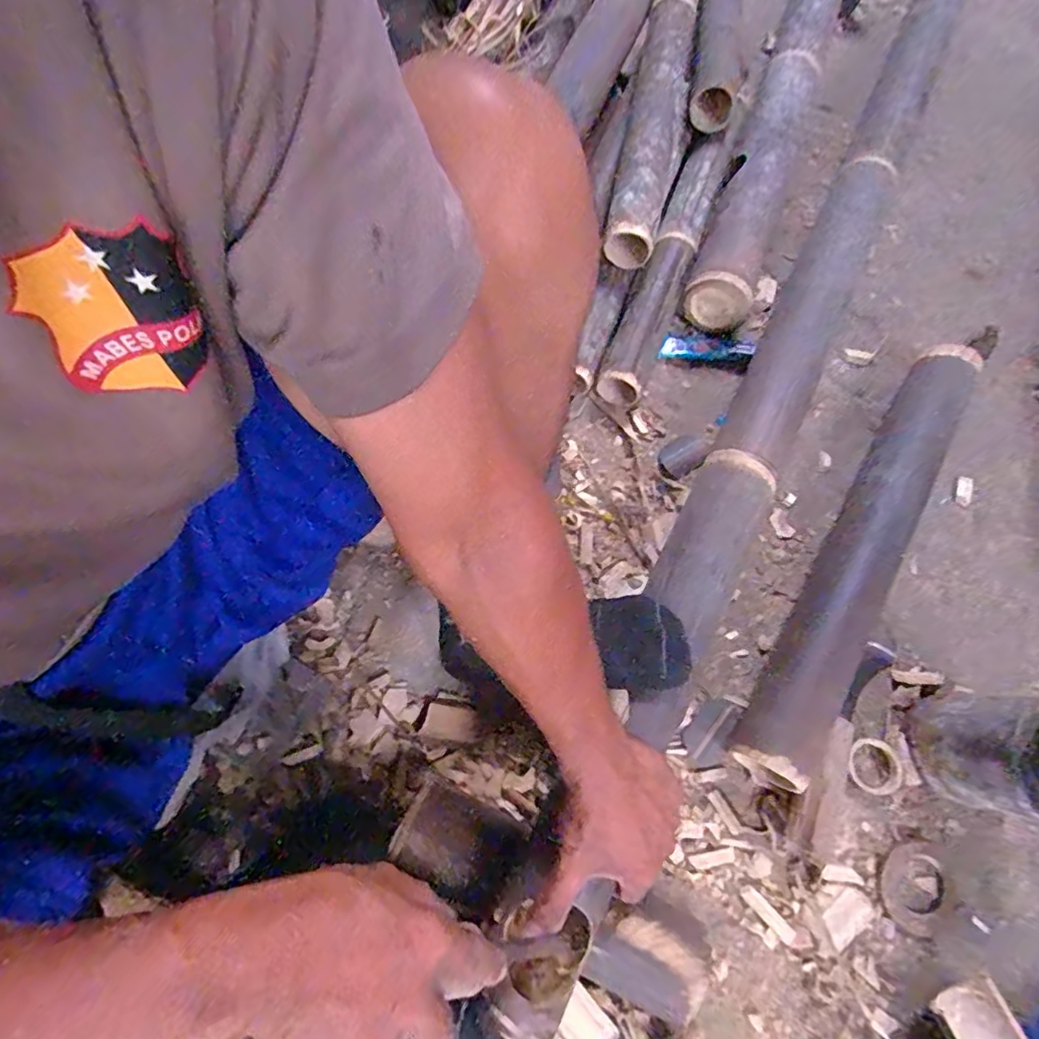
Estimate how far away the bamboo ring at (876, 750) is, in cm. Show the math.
Edges: (875, 738), (875, 797)
Actual size ~ 5.8 cm
Size in pixels = 797 - 738 = 59 px
Focal length ~ 580 px
Distance from the camera = focal length * actual size / size in pixels = 580 * 5.8 / 59 = 57.0 cm
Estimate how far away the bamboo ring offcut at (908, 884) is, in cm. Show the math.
Edges: (915, 841), (915, 937)
Actual size ~ 9.0 cm
Size in pixels = 937 - 841 = 96 px
Distance from the camera = focal length * actual size / size in pixels = 580 * 9.0 / 96 = 54.4 cm
